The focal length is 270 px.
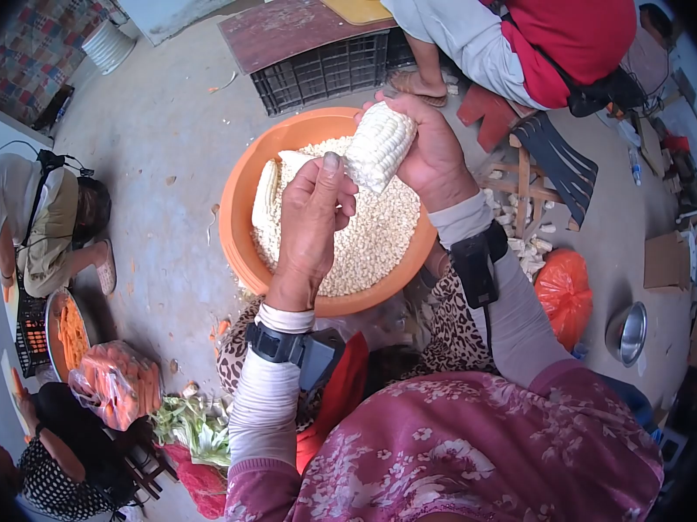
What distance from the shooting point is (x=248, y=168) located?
1.969 feet

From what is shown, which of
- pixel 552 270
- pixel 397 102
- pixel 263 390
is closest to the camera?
pixel 397 102

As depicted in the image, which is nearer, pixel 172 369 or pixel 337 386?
pixel 337 386

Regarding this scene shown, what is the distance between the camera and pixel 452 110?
2.636 feet

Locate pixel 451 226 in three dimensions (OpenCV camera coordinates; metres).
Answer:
(0.102, -0.033, 0.251)

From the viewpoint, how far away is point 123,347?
2.154 feet

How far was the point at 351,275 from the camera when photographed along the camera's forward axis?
651 mm

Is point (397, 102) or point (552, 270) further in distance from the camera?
point (552, 270)

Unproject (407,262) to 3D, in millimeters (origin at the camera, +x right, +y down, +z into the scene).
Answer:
(136, 4, 606)

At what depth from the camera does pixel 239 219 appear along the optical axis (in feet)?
1.917

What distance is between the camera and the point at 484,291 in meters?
0.225

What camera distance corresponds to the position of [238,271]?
0.539m

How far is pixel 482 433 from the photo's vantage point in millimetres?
178

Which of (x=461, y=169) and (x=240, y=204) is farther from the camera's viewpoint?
(x=240, y=204)

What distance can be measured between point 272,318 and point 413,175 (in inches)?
7.62

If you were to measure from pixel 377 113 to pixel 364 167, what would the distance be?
6.0 cm

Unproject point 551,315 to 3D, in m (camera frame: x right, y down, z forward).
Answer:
(0.648, 0.180, 0.661)

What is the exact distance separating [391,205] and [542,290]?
0.571 meters

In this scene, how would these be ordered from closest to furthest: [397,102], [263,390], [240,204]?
[397,102]
[263,390]
[240,204]

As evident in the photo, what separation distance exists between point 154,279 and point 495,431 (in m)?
1.005

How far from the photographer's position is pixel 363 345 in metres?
0.578

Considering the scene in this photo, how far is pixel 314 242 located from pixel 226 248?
40.4 cm

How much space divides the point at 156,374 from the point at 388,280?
2.800 ft
